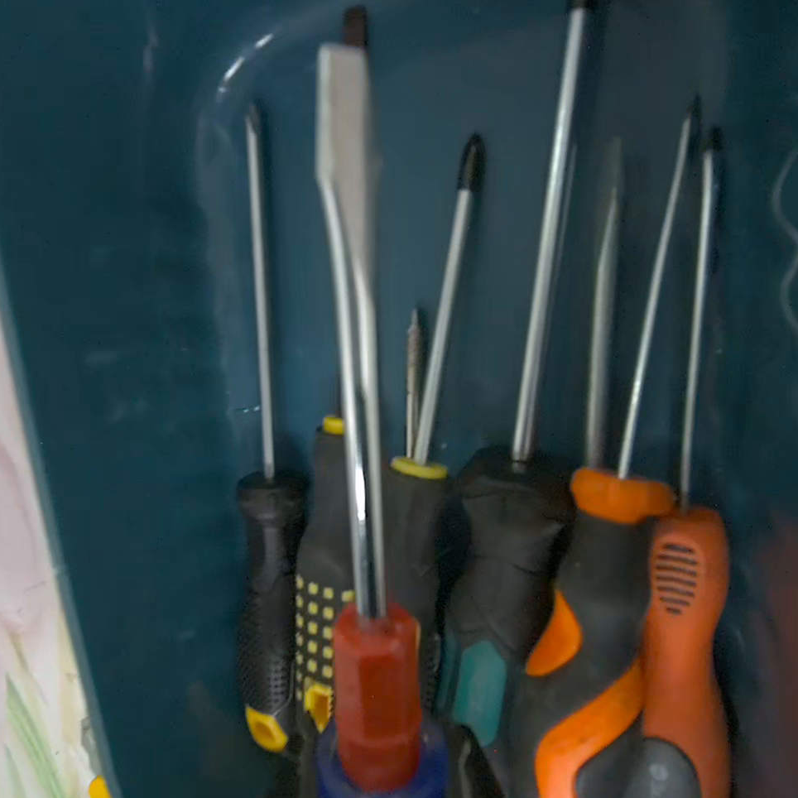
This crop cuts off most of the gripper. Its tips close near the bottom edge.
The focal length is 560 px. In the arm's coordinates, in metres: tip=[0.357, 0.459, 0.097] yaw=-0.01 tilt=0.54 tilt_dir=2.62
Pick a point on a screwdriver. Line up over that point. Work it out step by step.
Screwdriver: pixel (274, 489)
Going straight down, the gripper lands at: (464, 627)
Error right in the picture ≈ -0.063 m
Error up in the picture ≈ 0.020 m
Picture right, in the arm's axes = (cos(yaw), sin(yaw)) = (cos(-0.01), sin(-0.01)) = (1.000, -0.010)
Picture up, in the arm's axes = (-sin(yaw), cos(yaw)) = (0.010, 1.000)
Move = error right * picture right + error up * picture up = -0.063 * (1.000, -0.010) + 0.020 * (0.010, 1.000) = (-0.063, 0.021) m
Goal = tip + move = (0.357, 0.459) + (-0.063, 0.021) = (0.294, 0.480) m
Length of the move = sqrt((-0.063)^2 + 0.021^2) = 0.066 m
Lined up before the move (within 0.02 m)? 0.066 >= 0.02, so no
